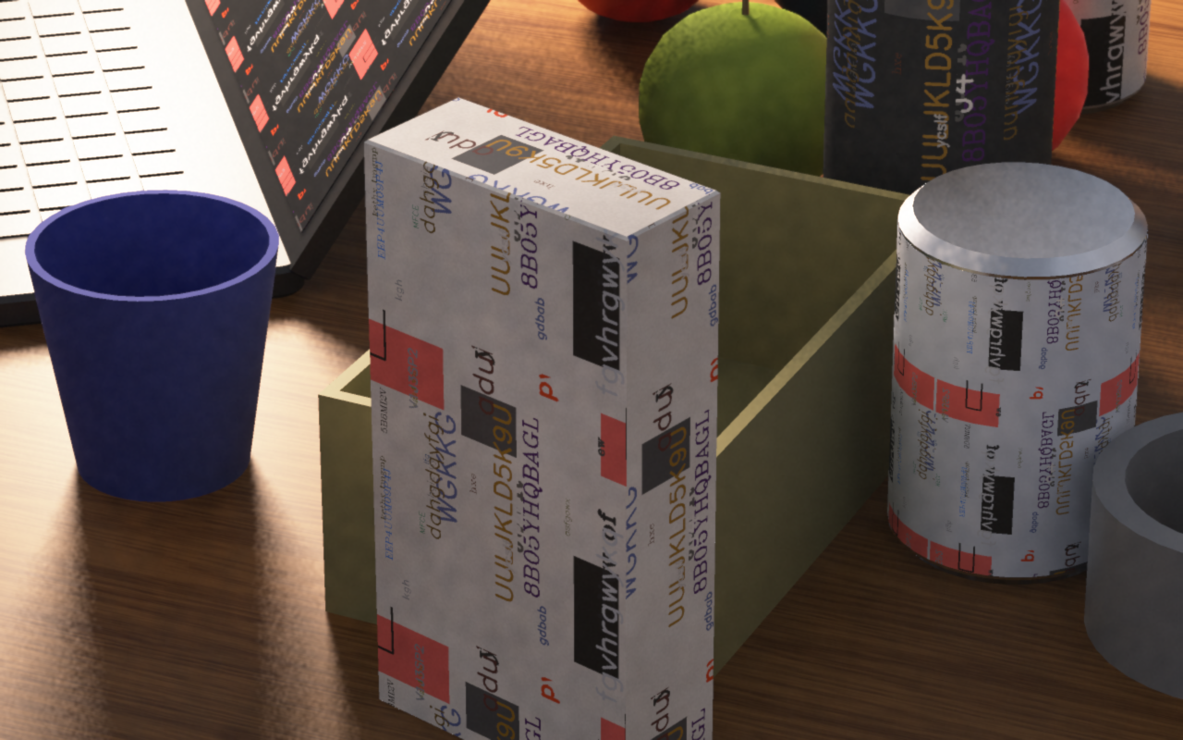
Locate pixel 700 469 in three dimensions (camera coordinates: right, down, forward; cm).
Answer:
(2.9, 2.7, 116.9)

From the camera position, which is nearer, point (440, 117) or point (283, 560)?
point (440, 117)

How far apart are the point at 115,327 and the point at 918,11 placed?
278mm

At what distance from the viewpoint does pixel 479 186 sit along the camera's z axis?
3.742 ft

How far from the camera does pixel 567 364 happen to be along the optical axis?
3.749 feet

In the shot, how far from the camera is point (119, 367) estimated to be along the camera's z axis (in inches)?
52.01

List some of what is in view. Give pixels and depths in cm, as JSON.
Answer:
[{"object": "box", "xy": [541, 432], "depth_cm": 115.9}, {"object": "can", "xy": [1010, 365], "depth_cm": 126.7}]

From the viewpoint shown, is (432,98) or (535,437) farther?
(432,98)

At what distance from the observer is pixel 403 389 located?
1.19 meters

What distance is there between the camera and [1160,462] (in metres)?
1.29

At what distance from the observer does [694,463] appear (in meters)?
1.17

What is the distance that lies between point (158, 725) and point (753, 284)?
281mm

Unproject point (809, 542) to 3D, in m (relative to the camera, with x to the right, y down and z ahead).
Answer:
(0.066, 0.052, 1.311)

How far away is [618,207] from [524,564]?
114 mm

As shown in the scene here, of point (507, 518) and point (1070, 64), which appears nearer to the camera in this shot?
point (507, 518)

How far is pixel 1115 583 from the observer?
1253 millimetres

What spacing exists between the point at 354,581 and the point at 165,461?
93 mm

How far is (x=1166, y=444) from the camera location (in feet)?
4.24
